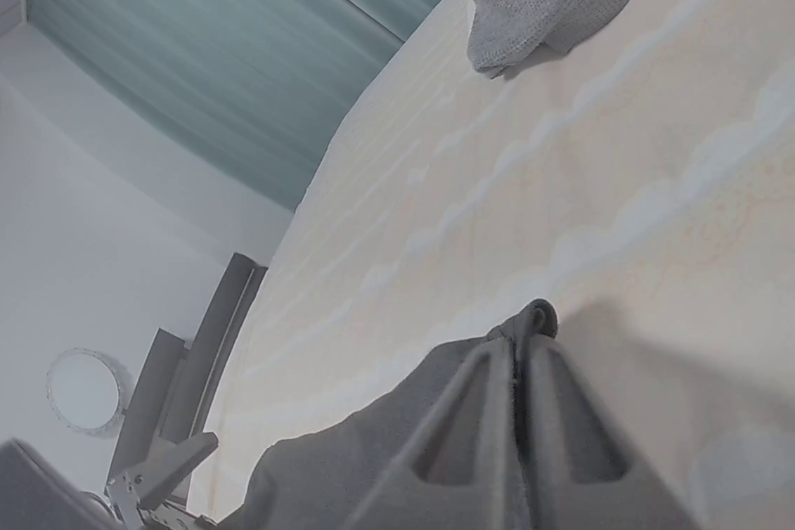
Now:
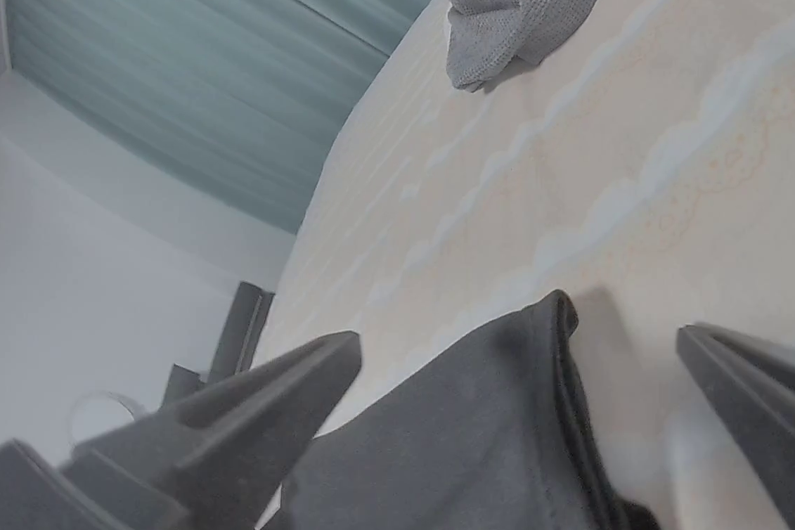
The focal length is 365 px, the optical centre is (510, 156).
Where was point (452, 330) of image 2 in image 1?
[450, 328]
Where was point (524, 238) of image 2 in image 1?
[540, 235]
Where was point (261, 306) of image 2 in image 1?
[253, 280]
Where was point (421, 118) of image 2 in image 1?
[433, 102]
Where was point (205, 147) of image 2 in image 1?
[212, 116]
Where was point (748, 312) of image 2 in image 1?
out of view
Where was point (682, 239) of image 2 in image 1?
[730, 250]
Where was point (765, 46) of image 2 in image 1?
out of view
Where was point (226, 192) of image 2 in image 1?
[229, 162]
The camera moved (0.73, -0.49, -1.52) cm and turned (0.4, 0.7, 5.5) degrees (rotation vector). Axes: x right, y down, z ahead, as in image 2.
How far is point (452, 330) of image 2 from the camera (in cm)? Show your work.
Same point in image 1: (450, 328)
Lens distortion: too large to triangulate
Depth ≈ 16.8 cm
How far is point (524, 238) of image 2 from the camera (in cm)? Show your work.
Same point in image 1: (540, 235)
Lens distortion: small
Without the rotation = (540, 235) rotated by (-0.4, -0.7, -5.5) degrees = (543, 235)
Disparity in x = 543 - 524 = 19 px
Pixels from centre = 543 - 510 = 33 px
Depth = (focal length × move right - pixels from centre × move ahead) / disparity = (365 × 0.73 - 33 × (-1.52)) / 19 = (266.45 - (-50.16)) / 19 = 316.61 / 19 = 16.7 cm
